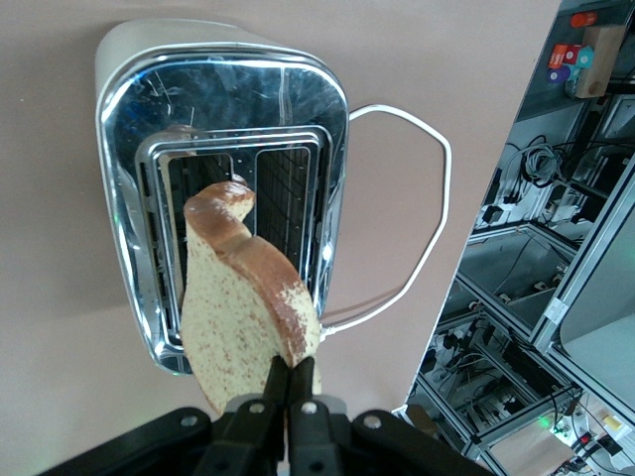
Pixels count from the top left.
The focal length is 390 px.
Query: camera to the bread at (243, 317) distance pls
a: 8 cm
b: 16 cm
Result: b
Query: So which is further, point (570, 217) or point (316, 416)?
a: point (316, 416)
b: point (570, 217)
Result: b
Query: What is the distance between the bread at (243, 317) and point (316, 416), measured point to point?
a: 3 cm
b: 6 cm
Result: b
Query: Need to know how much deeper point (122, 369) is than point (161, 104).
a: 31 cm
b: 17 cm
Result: a
